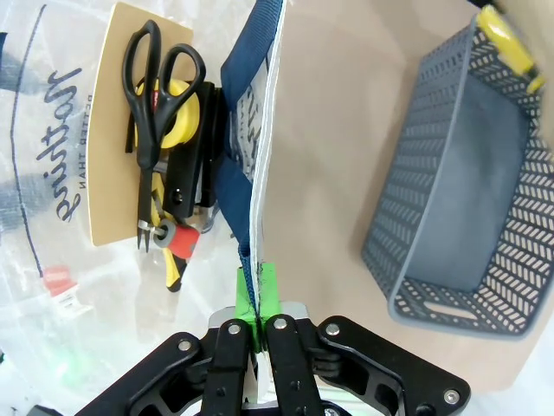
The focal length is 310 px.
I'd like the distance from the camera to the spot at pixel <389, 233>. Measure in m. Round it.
0.30
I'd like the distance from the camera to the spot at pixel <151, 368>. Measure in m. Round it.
0.08
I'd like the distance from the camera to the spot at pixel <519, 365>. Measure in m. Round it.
0.45
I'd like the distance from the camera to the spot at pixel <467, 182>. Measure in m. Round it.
0.37
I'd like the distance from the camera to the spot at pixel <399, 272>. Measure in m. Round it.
0.25
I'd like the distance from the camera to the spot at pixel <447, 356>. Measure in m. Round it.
0.43
